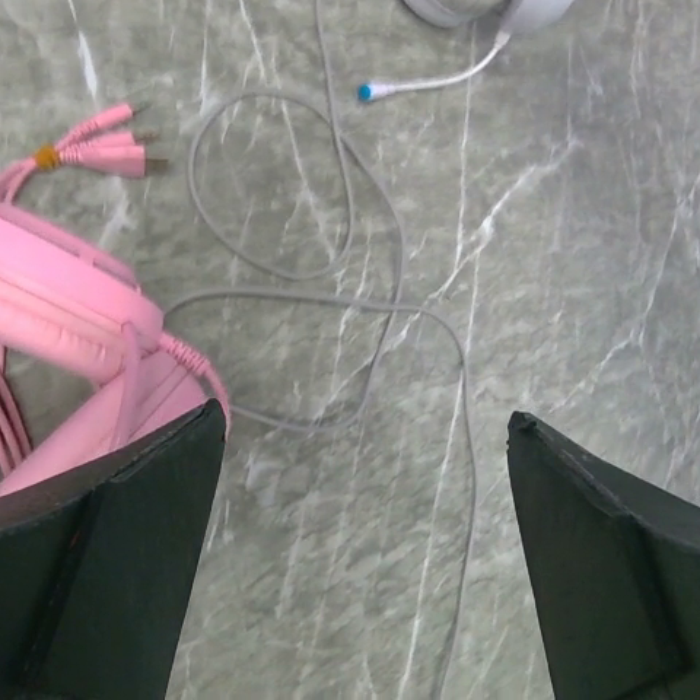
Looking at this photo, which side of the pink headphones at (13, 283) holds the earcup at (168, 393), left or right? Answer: right
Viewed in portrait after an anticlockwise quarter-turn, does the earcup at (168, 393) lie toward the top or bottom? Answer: bottom
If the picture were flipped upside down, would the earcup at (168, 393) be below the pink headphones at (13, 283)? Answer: no
